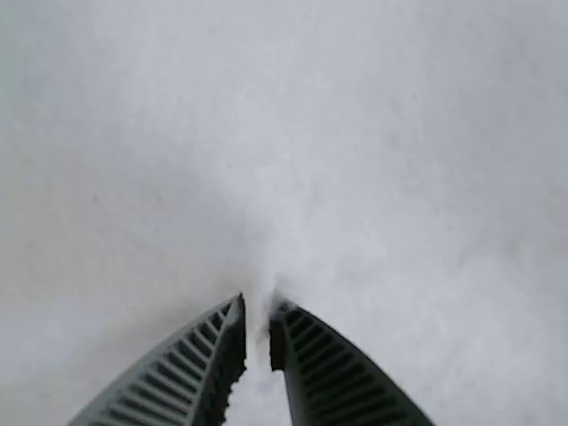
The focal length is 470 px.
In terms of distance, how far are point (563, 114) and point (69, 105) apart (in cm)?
14.2

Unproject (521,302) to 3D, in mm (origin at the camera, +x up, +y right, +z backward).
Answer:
(-26, 69, -139)

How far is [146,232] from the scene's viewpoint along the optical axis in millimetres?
136

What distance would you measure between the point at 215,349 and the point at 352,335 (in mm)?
48

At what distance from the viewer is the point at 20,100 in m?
0.135

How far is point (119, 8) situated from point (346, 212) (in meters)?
0.087

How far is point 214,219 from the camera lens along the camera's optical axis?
13.7 cm

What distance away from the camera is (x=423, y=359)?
5.46 inches

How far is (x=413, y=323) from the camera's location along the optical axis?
139 mm

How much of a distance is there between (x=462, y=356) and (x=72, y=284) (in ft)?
0.377

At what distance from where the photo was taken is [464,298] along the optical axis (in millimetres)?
139

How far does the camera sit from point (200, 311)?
137 mm

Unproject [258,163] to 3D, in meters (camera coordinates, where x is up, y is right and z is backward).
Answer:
(0.014, -0.007, -0.137)

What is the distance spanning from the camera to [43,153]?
0.135m

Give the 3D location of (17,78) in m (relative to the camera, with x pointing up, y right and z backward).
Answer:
(0.039, -0.076, -0.135)

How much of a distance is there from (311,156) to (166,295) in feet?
0.191

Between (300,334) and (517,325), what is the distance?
0.068 metres

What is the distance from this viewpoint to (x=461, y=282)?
0.139 m
